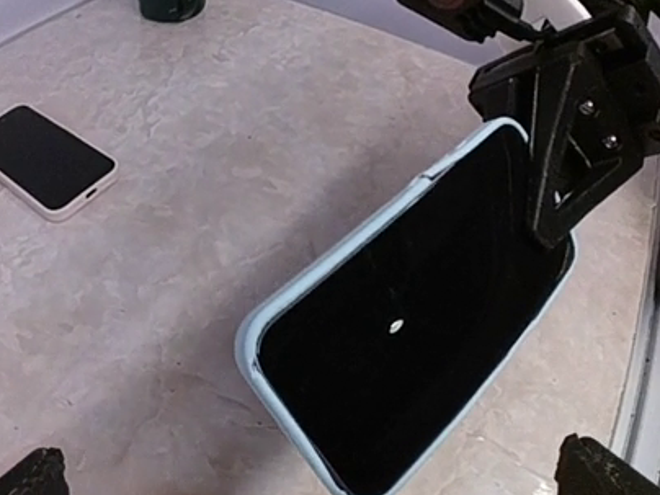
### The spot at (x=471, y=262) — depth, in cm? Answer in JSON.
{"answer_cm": 20.0}

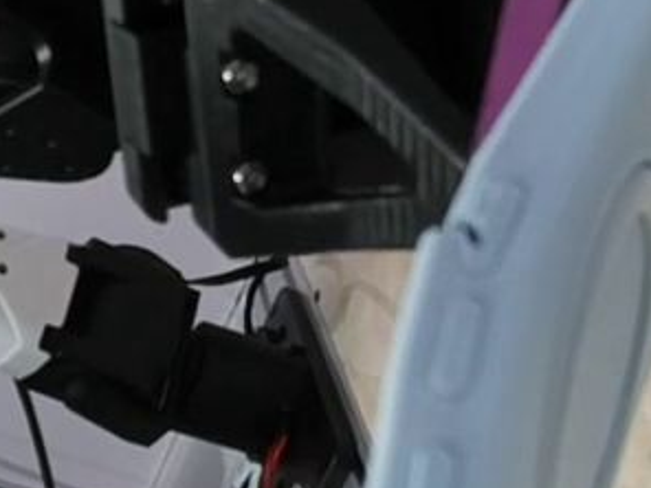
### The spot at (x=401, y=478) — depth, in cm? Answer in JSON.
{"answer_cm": 8.9}

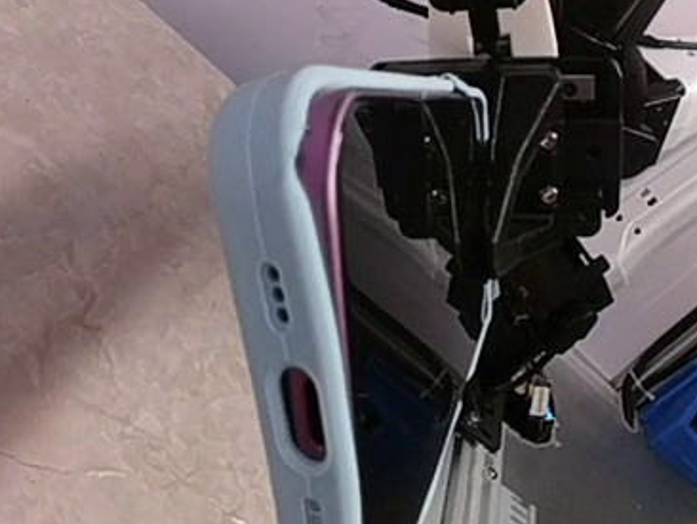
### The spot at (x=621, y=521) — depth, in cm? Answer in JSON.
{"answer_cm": 56.8}

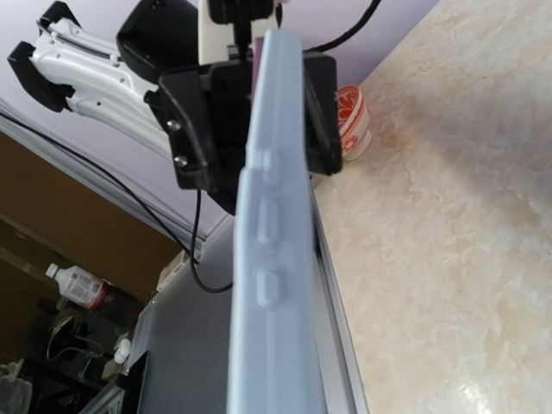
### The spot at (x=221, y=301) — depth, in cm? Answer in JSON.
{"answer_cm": 65.4}

